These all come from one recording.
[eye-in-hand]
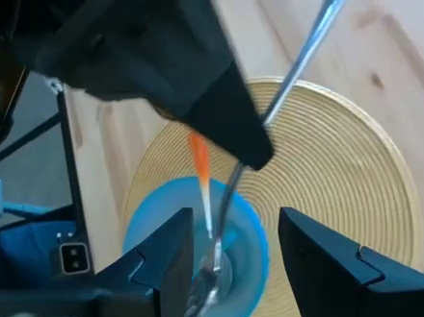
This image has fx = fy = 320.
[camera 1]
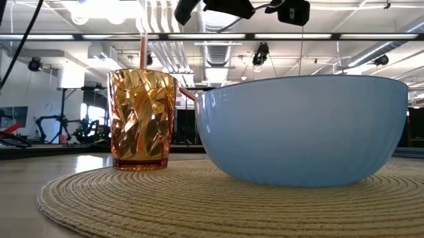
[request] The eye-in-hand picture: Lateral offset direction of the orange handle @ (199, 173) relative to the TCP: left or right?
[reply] Looks like left.
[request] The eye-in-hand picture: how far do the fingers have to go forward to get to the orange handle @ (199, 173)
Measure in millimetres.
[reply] About 201 millimeters along the axis.
